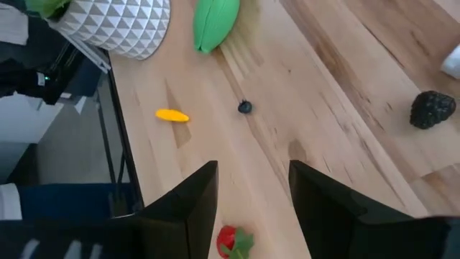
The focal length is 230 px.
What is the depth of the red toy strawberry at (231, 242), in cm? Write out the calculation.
Actual size ≈ 3.7 cm
Edge pixels: (216, 242), (253, 242)
Size in pixels = 253 - 216 = 37 px
Distance from the camera = focal length × actual size / size in pixels = 230 × 3.7 / 37 = 23.0 cm
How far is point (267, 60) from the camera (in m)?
0.26
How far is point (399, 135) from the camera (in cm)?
17.8
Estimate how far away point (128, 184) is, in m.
0.38
